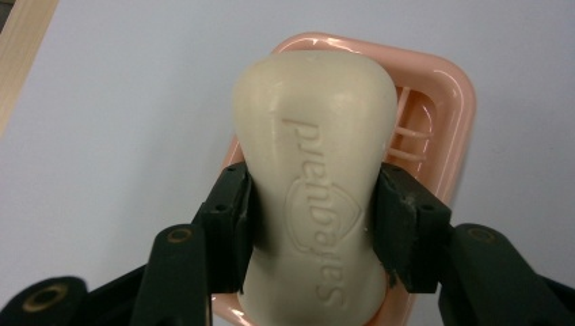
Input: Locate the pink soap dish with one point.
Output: (445, 116)
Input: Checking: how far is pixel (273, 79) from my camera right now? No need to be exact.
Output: 0.08 meters.
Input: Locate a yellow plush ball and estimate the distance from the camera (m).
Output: Not in the image.
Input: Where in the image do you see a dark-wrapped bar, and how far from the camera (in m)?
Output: Can't see any dark-wrapped bar.
